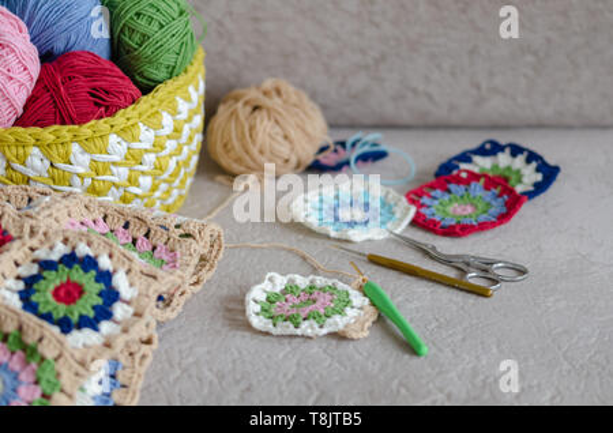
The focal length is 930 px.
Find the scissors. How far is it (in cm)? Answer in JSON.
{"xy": [473, 264], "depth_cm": 60.1}
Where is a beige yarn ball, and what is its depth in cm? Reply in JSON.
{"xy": [267, 130], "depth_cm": 71.4}
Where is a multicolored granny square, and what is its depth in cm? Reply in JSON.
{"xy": [506, 166], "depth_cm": 73.1}
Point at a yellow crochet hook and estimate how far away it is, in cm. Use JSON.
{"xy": [422, 273], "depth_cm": 59.2}
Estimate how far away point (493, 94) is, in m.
0.784
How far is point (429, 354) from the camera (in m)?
0.534
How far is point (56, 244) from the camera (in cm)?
53.7
